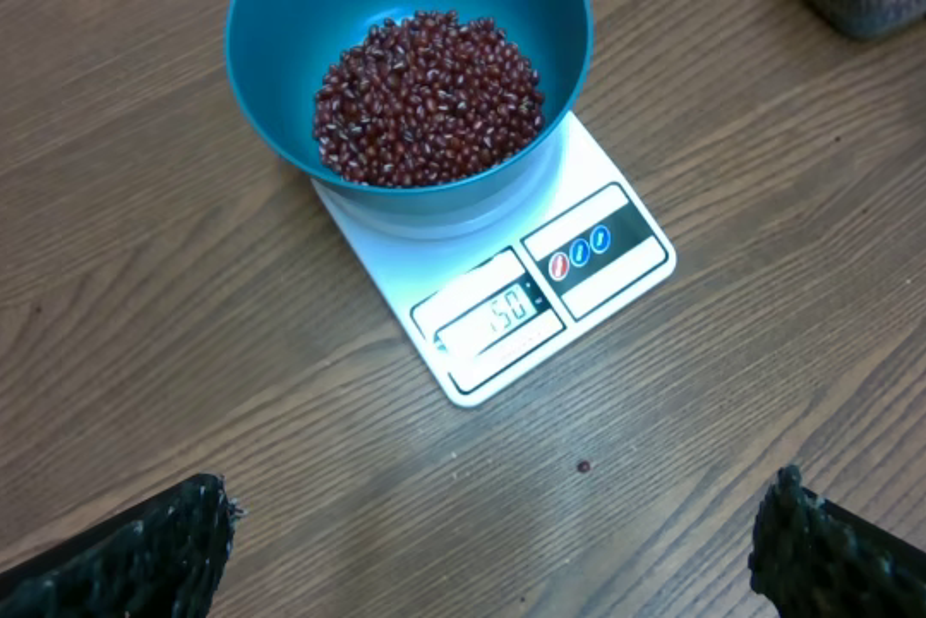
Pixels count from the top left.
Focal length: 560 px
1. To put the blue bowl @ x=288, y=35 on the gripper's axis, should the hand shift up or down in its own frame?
Up
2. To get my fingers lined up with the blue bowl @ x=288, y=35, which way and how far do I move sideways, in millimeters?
Left 109 millimeters
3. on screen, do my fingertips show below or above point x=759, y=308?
Below
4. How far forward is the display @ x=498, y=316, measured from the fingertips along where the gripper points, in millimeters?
202 millimeters
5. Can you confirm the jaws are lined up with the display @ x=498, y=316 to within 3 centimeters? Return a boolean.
False
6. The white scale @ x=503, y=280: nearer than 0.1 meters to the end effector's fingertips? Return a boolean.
False
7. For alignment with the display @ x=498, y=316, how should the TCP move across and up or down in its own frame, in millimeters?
Left 2 millimeters / down 65 millimeters
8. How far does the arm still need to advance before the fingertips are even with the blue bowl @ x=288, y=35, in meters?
0.245 meters
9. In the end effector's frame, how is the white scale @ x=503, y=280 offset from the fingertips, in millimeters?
Right 1 millimeter / down 48 millimeters / forward 213 millimeters
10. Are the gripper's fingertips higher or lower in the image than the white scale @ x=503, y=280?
Lower
